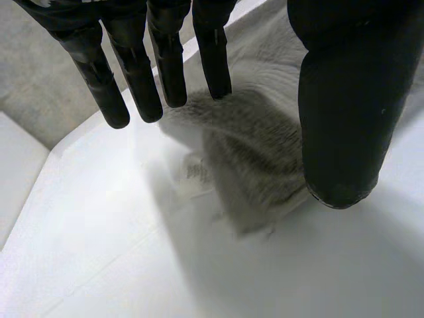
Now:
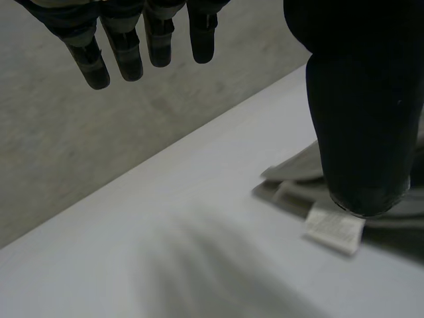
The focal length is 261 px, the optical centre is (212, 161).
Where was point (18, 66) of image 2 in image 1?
out of view
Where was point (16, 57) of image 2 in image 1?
out of view
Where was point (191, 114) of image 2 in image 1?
out of view
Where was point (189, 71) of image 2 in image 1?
out of view
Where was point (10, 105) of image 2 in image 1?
out of view
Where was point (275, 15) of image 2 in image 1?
out of view
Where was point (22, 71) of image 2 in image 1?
out of view
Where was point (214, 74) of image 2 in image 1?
out of view
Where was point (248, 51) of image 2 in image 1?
out of view
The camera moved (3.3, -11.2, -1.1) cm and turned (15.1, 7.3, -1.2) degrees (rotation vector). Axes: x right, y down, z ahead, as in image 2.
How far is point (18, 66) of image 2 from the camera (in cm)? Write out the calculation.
Same point in image 1: out of view, so can't triangulate
Depth ≈ 54.0 cm
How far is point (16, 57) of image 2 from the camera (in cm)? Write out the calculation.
Same point in image 1: out of view, so can't triangulate
Depth ≈ 53.6 cm
